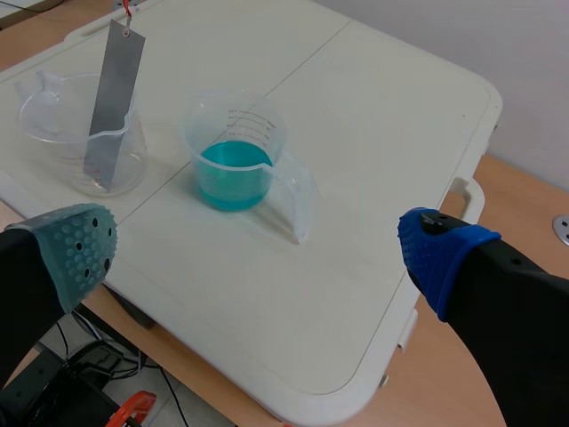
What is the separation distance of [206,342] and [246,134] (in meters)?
0.203

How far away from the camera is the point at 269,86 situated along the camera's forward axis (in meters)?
0.465

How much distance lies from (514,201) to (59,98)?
2.533 feet

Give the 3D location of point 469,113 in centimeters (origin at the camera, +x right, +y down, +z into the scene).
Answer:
(25.5, -13.9, 48.8)

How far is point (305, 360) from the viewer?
288 mm

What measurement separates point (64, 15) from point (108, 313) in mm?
772

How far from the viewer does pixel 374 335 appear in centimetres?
30.7

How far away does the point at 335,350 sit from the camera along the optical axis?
29.6 cm

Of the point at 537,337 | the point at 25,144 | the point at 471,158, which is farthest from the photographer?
the point at 471,158

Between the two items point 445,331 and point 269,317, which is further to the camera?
point 445,331

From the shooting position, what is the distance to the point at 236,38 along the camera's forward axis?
513 mm

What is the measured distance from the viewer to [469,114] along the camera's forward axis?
1.597ft

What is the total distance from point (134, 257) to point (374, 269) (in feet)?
0.747

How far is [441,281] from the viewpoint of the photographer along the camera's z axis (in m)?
0.094

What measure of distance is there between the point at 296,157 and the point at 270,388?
24.3 cm

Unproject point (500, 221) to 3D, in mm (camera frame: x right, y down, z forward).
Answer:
(408, 19, 666)

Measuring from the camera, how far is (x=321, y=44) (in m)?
0.532

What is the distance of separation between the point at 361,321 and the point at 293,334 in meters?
0.063

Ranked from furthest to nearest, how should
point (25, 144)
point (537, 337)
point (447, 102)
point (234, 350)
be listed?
point (447, 102) → point (25, 144) → point (234, 350) → point (537, 337)

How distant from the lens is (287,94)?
0.462 m

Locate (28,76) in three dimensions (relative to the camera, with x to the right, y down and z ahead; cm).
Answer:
(-31.7, -16.3, 41.6)

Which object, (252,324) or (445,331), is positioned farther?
(445,331)

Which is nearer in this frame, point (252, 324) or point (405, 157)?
point (252, 324)
